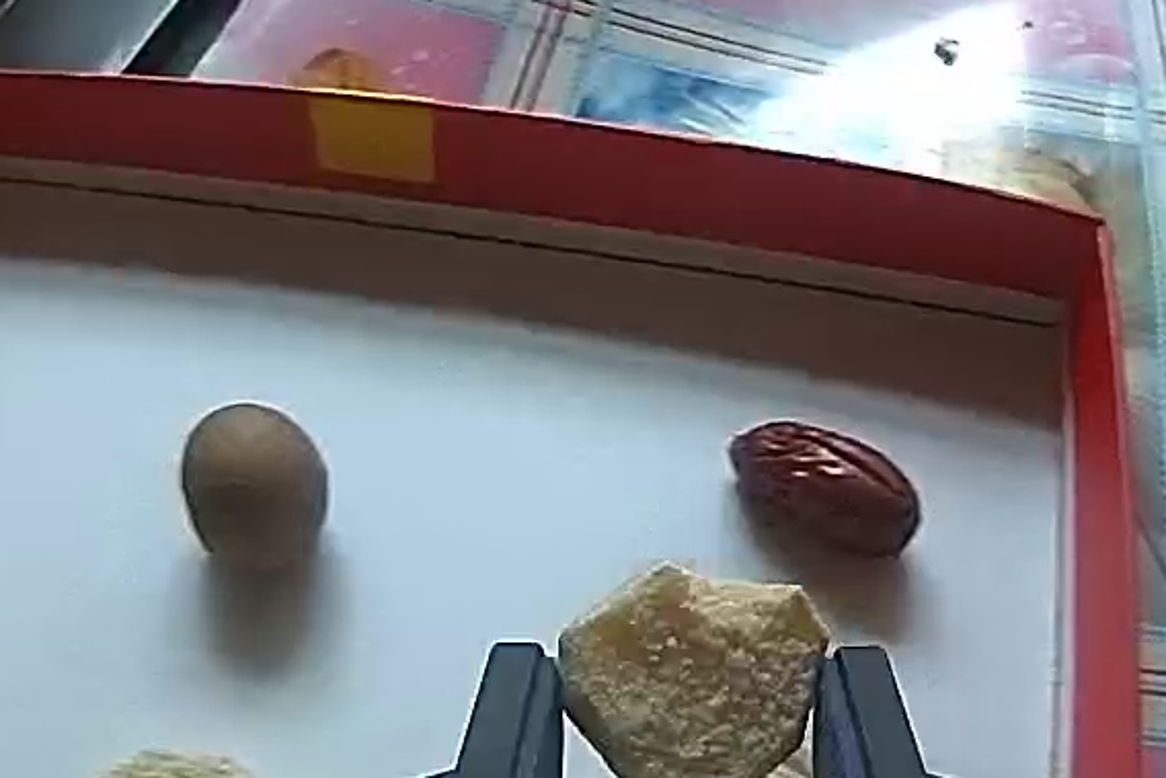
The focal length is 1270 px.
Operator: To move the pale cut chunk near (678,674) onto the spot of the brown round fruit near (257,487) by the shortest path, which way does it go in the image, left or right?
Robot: Left
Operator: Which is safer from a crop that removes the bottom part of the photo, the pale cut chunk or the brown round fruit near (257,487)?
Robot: The brown round fruit
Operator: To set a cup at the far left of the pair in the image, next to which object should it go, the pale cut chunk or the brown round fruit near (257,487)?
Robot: The brown round fruit
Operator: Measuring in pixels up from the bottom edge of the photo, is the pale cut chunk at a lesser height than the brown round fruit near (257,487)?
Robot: Yes
